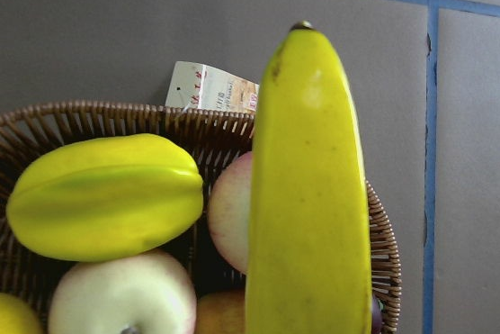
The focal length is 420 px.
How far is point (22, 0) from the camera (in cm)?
27.0
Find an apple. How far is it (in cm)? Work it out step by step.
Pixel: (121, 314)
Edges: (49, 313), (194, 313)
Size in the image = 194 - 49 = 145 px
Real size ≈ 7.4 cm
Depth = focal length × real size / size in the image = 420 × 7.4 / 145 = 21.4 cm
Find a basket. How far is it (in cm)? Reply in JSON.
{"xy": [8, 141], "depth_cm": 23.4}
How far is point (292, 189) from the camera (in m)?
0.124
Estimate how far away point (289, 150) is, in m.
0.127
